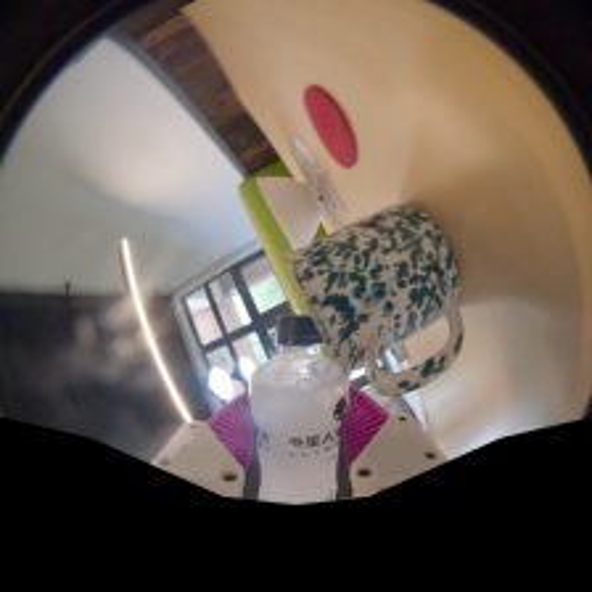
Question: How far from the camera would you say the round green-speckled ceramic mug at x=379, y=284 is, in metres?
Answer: 0.128 metres

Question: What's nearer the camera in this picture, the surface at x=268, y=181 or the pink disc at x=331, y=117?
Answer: The pink disc at x=331, y=117

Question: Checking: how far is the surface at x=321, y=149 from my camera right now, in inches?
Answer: 11.1 inches

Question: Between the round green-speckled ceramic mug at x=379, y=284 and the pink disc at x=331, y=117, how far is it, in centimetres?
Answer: 18.1 centimetres

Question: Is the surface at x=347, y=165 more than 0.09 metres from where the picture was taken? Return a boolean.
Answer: True

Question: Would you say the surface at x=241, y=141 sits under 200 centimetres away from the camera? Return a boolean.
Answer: True

